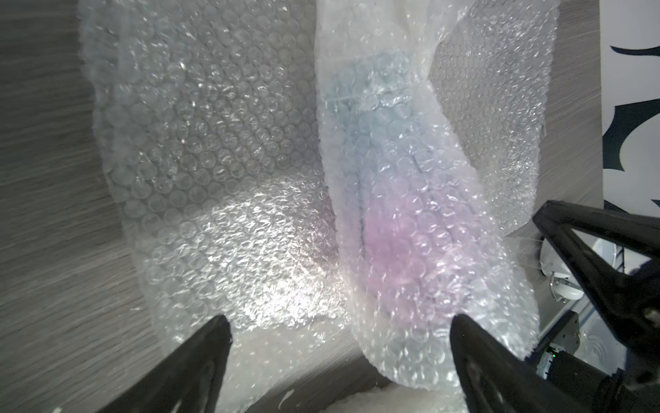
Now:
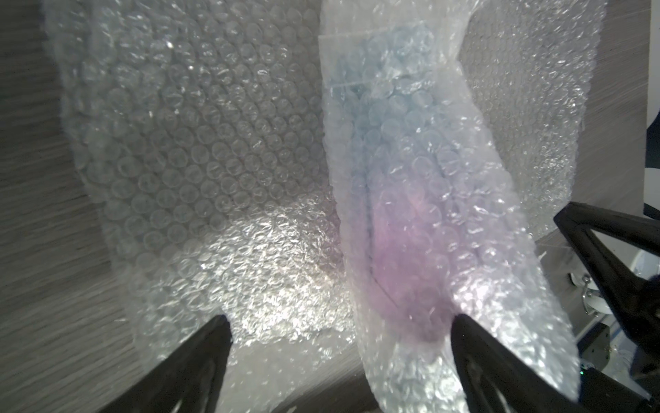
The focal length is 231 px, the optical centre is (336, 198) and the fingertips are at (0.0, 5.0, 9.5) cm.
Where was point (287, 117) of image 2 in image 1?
[283, 126]
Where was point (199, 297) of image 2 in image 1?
[207, 286]
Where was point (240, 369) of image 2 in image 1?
[244, 350]
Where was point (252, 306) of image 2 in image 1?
[253, 295]
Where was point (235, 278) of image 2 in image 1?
[238, 270]
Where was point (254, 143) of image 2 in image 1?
[255, 149]
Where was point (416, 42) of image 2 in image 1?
[395, 66]
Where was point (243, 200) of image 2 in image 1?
[245, 200]
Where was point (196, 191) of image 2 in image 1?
[204, 192]
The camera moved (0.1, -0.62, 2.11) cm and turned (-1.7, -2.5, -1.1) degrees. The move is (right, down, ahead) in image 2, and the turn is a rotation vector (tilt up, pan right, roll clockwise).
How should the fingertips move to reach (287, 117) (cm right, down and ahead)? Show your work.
In image 1: (283, 126)
Lens distortion: small
Corrected for the turn = (283, 126) rotated by (1.7, 2.5, 1.1) degrees = (295, 118)
Shift in x = 295 - 287 = 8 px, too small to triangulate
Estimated depth ≈ 14.0 cm
Right of the camera ≈ -3.0 cm
Down from the camera ≈ -4.6 cm
From the fingertips = (right, down, depth) - fingertips = (-3.0, -4.6, 14.0) - (0.0, 5.0, 9.5) = (-3.0, -9.6, 4.5) cm
Between the fingers? no
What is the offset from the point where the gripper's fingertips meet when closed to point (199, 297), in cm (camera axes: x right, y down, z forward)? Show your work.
In image 1: (207, 286)
Lens distortion: small
Corrected for the turn = (207, 286) rotated by (1.7, 2.5, 1.1) degrees = (220, 274)
Shift in y = 274 - 297 = -23 px
Pixels from centre = 274 - 198 = 76 px
Depth = (focal length × move down - pixels from centre × move ahead) / shift = (231 × (-0.62) - 76 × 2.11) / (-23) = (-143.22 - 160.36) / (-23) = -303.58 / (-23) = 13.2 cm
Right of the camera ≈ -7.8 cm
Down from the camera ≈ 5.3 cm
From the fingertips = (right, down, depth) - fingertips = (-7.8, 5.3, 13.2) - (0.0, 5.0, 9.5) = (-7.8, 0.3, 3.7) cm
Between the fingers? no
